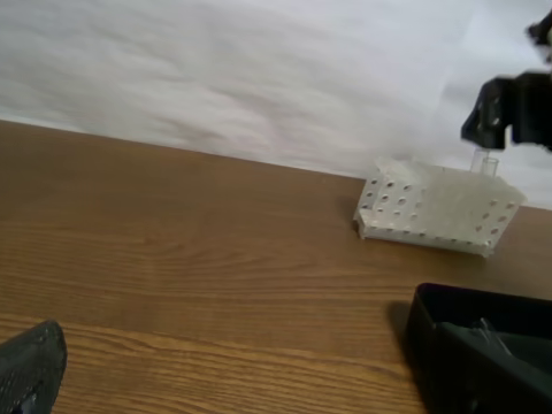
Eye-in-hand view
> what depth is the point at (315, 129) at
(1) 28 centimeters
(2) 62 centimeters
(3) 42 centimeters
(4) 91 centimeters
2
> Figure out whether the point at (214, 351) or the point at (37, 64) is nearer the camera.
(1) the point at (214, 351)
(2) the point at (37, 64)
1
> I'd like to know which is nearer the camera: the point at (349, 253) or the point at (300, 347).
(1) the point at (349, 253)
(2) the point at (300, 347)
2
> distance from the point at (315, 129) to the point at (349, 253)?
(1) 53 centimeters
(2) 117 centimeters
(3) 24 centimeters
3
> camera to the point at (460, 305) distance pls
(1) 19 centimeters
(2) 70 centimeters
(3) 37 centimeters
3
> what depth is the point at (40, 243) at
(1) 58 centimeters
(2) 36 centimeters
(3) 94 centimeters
2
